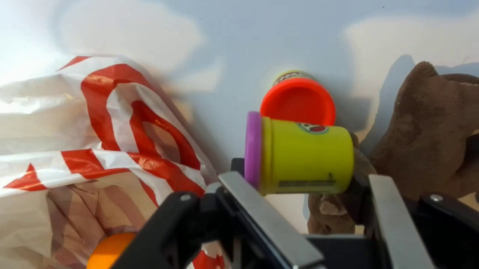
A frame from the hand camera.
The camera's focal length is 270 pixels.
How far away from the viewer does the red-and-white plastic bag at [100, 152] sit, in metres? 0.216 m
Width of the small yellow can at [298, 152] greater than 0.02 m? Yes
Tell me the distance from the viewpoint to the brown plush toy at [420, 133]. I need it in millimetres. 191 mm
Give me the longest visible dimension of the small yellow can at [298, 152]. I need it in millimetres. 58 mm
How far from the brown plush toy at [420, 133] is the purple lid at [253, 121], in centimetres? 12.9 cm
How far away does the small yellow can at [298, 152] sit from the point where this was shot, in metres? 0.138 m
